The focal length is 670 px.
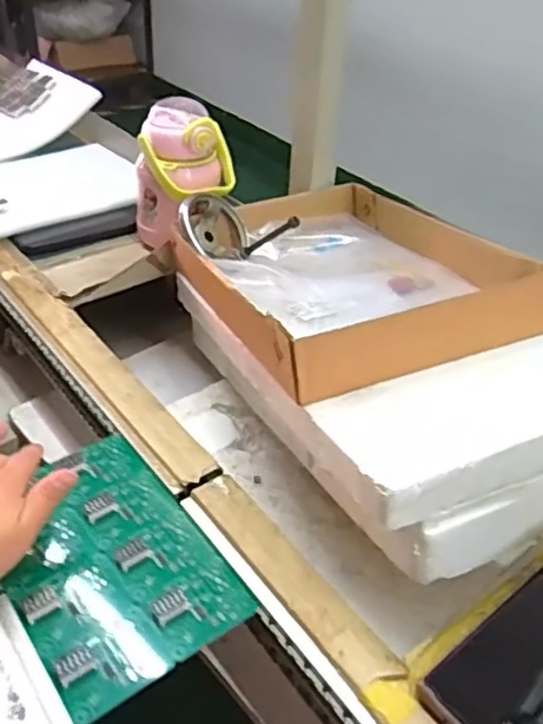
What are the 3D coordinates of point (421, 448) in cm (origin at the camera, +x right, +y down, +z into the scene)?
(10.2, 5.9, 46.4)

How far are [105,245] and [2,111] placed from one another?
47.5cm

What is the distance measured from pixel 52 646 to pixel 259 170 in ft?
3.098

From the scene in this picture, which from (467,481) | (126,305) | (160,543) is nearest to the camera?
(467,481)

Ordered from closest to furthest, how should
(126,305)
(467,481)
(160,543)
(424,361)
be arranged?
(467,481), (160,543), (424,361), (126,305)

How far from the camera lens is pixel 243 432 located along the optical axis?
2.270ft

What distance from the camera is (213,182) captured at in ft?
2.650

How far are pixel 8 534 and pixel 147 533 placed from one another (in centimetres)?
10.6

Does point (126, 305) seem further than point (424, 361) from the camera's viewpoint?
Yes

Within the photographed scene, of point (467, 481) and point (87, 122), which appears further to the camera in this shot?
point (87, 122)

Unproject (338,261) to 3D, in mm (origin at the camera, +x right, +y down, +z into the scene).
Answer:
(80, -120, 806)

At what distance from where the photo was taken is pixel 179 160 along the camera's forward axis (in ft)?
2.512

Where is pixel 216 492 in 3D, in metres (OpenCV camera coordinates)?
(-0.044, 0.104, 0.539)

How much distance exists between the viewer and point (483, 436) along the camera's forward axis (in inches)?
18.57

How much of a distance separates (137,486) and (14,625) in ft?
0.474

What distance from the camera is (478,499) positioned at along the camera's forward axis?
0.461m

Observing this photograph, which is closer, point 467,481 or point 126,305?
point 467,481

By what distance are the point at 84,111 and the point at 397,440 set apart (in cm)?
84.3

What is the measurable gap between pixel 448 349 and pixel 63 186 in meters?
0.936

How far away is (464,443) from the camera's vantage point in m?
0.466

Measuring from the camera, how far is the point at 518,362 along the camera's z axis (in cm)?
55.4

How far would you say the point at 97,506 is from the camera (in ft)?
1.711

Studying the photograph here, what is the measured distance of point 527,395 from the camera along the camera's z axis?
51.6 centimetres
